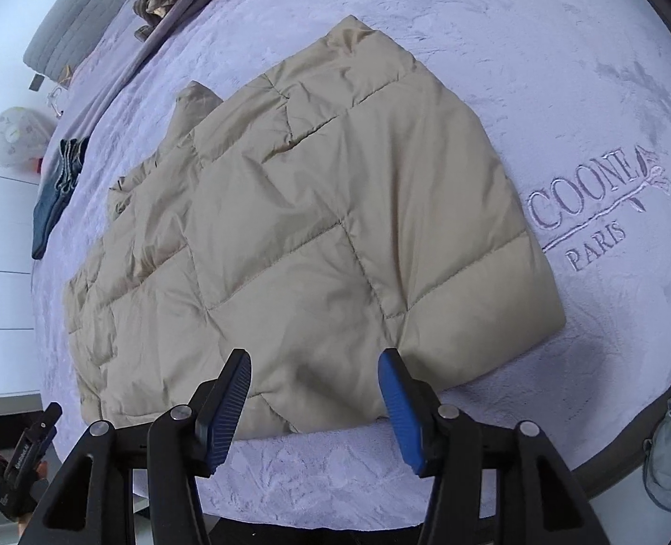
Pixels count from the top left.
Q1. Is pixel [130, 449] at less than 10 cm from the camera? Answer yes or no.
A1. Yes.

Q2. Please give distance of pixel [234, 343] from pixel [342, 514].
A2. About 15.7 cm.

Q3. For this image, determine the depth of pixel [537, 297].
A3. About 11.1 cm.

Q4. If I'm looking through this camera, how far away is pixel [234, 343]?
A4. About 17.8 cm.

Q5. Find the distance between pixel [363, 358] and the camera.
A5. About 14.7 cm.

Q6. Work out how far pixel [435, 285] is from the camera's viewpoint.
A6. About 13.5 cm.

